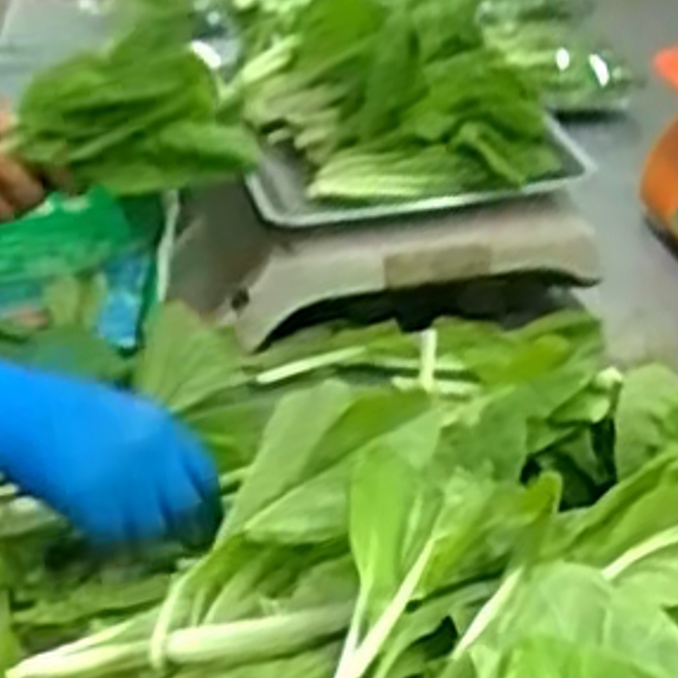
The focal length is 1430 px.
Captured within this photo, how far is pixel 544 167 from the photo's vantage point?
1052 mm

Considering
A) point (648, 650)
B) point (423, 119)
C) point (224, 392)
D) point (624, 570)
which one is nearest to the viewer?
point (648, 650)

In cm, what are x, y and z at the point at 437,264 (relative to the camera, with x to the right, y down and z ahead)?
(7.1, -5.3, 102.8)

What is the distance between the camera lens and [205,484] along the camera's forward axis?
799mm

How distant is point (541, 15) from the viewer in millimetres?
1431

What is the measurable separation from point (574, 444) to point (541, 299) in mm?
399

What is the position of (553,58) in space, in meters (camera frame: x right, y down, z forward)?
(0.204, -0.265, 1.366)

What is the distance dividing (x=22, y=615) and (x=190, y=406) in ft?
0.728

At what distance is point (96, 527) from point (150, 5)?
91.1 centimetres

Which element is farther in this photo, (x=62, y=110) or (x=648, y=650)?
(x=62, y=110)

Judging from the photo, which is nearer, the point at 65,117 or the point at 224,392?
the point at 65,117

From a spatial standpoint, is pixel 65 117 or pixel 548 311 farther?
pixel 548 311

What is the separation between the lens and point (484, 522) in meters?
0.585

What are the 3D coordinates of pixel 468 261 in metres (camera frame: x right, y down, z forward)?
(0.092, -0.055, 1.024)

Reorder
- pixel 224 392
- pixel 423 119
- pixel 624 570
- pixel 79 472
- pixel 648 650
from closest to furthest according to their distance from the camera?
pixel 648 650 < pixel 624 570 < pixel 79 472 < pixel 224 392 < pixel 423 119

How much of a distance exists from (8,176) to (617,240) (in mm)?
439

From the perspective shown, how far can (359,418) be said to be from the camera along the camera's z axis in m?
0.693

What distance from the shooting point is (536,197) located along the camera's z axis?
1033mm

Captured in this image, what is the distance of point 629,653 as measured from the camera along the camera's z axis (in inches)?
16.62

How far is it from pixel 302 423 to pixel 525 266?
357mm

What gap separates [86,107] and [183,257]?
22.9 cm

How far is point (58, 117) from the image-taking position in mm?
879

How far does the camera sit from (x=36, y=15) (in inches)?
62.59
